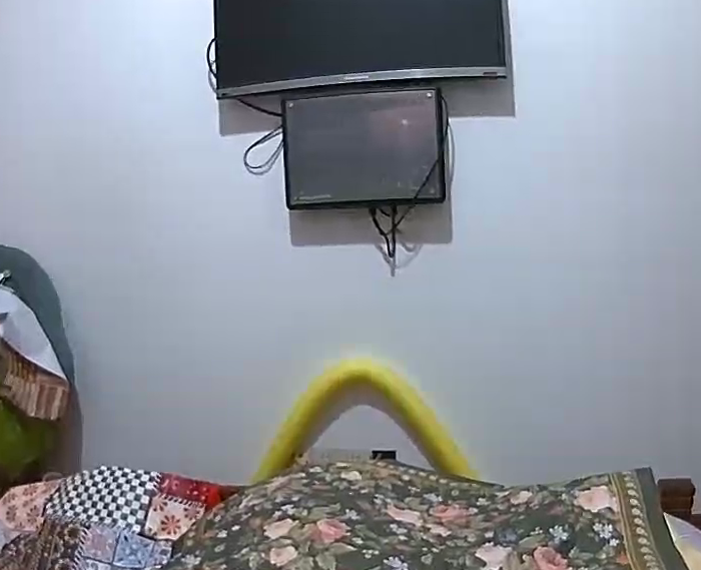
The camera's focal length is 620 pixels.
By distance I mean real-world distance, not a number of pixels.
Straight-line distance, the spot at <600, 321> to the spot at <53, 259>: 1.59 m.
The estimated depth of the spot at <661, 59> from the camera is 1.40 m.
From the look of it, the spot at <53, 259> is 1.77 m from the camera.
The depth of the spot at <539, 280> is 1.53 m.
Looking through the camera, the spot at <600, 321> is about 1.52 m away.
